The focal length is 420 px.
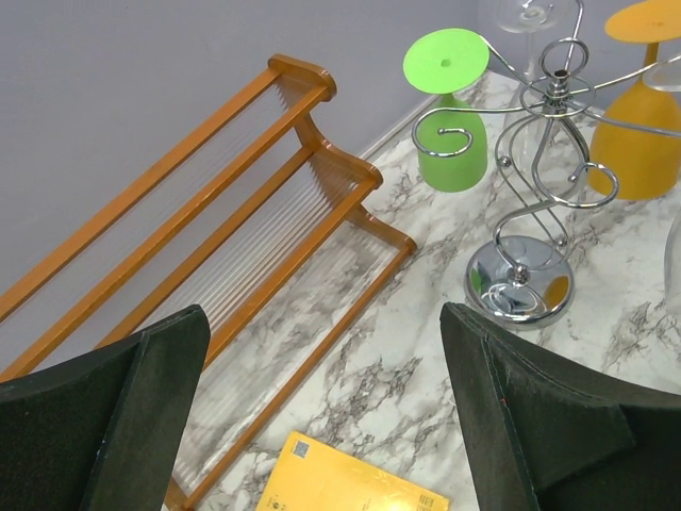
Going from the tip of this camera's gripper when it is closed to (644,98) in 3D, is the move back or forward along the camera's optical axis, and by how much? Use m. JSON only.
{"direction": "forward", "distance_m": 0.226}

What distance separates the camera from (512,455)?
3.52 inches

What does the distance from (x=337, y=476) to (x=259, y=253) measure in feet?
1.163

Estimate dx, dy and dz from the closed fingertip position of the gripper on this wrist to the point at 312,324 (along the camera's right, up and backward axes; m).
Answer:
(-0.043, -0.079, -0.500)

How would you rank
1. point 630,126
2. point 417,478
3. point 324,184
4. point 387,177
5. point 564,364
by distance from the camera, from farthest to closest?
1. point 387,177
2. point 324,184
3. point 417,478
4. point 630,126
5. point 564,364

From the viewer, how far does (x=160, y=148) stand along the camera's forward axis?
1.825ft

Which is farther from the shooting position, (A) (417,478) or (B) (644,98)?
(A) (417,478)

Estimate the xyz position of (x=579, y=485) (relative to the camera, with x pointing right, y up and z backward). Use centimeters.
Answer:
(3.8, -3.6, -6.7)

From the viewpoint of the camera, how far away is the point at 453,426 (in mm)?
524

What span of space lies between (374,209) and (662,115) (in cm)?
44.0

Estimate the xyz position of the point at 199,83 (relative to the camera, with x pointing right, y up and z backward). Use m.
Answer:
(-0.191, 0.234, -0.546)

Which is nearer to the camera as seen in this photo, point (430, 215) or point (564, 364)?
point (564, 364)

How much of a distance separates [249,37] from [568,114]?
1.394 ft

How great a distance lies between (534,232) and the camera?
640 millimetres

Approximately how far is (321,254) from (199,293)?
0.208m

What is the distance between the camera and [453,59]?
37.3 centimetres

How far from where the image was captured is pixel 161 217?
1.623ft

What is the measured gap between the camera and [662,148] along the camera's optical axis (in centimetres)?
38.7

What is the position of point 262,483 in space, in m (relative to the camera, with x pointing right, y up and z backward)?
(-0.108, -0.291, -0.543)

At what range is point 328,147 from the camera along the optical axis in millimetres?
589

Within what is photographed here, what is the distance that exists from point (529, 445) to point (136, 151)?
1.898ft

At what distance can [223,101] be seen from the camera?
583 millimetres

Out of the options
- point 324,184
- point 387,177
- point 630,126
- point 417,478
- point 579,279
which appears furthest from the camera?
point 387,177

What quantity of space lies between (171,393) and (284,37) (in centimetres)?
59.4

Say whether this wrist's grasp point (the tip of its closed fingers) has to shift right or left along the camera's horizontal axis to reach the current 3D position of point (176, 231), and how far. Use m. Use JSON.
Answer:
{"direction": "left", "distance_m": 0.160}

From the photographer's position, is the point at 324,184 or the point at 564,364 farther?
the point at 324,184

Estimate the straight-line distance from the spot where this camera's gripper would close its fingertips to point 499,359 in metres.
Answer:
0.068
